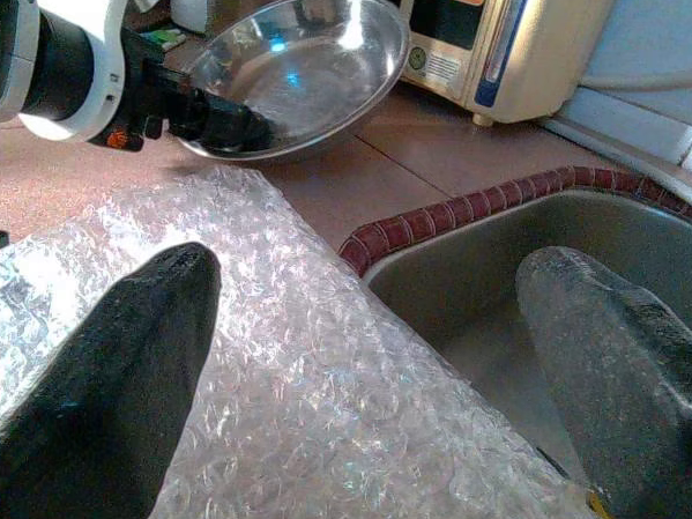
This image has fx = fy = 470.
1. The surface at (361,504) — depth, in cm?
10.6 centimetres
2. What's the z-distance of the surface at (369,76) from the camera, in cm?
30.2 centimetres
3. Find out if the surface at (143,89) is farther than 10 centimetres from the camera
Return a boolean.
true
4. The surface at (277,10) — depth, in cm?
33.5 centimetres
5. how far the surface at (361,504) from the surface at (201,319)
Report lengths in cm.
5.7 centimetres
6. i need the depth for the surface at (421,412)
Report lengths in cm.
11.9 centimetres
